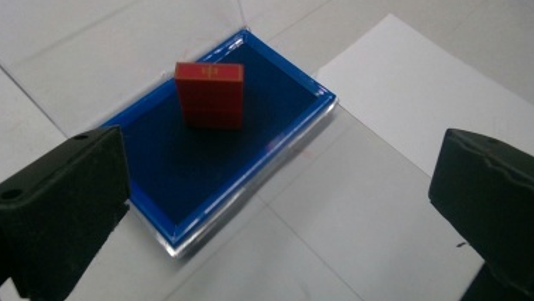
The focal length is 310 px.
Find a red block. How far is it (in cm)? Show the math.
Position in the image: (209, 95)
Endpoints: (178, 96), (243, 96)
Span in the image = 243 − 178 = 65 px
Actual span ≈ 3.3 cm
Depth = focal length × actual span ÷ span in the image = 310 × 3.3 ÷ 65 = 15.7 cm
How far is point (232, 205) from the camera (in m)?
0.176
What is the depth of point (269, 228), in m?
0.171
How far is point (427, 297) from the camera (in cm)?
16.1
